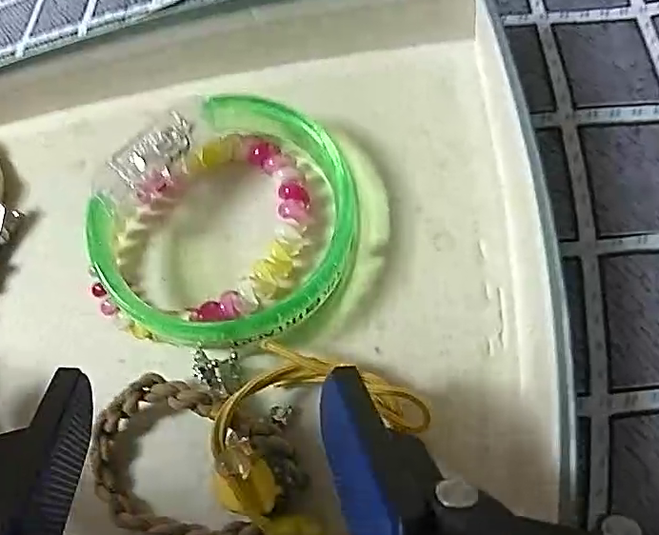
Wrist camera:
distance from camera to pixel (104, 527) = 15.0 cm.
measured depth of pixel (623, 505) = 12.7 cm.
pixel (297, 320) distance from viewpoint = 15.2 cm.
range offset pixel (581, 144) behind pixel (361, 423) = 6.3 cm.
